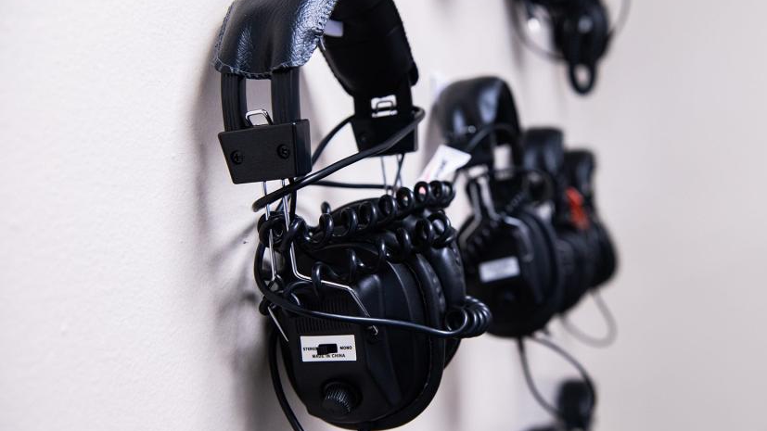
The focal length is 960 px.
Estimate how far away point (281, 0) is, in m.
0.427
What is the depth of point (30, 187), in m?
0.360
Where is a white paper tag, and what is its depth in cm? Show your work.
Position in the image: (327, 348)
Endpoints: (300, 348), (354, 348)
Span in pixels = 354 - 300 = 54 px
Real span ≈ 2.5 cm
Depth = focal length × real span / span in pixels = 960 × 2.5 / 54 = 44.4 cm
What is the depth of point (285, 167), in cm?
42.1
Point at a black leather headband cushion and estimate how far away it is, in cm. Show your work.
Position in the image: (303, 20)
Endpoints: (225, 19), (407, 41)
Span in pixels = √((407 - 225)² + (41 - 19)²) = 183 px
Real span ≈ 8.3 cm
Depth = focal length × real span / span in pixels = 960 × 8.3 / 183 = 43.5 cm
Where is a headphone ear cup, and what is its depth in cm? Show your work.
Position in the image: (431, 343)
Endpoints: (411, 419), (426, 259)
Span in pixels = √((426 - 411)² + (419 - 259)²) = 161 px
Real span ≈ 7.7 cm
Depth = focal length × real span / span in pixels = 960 × 7.7 / 161 = 45.9 cm
